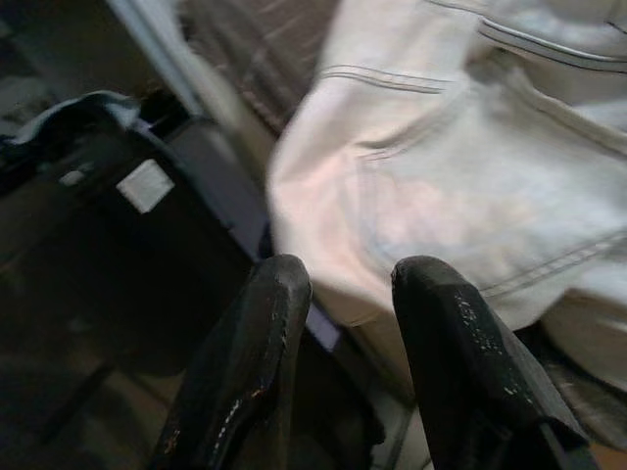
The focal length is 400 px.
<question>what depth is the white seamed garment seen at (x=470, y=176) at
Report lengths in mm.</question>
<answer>238 millimeters</answer>
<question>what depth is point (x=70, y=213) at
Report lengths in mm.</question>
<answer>388 millimeters</answer>
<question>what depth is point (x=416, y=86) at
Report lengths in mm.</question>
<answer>270 millimeters</answer>
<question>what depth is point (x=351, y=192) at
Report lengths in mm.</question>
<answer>258 millimeters</answer>
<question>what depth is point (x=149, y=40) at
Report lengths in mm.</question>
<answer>532 millimeters</answer>
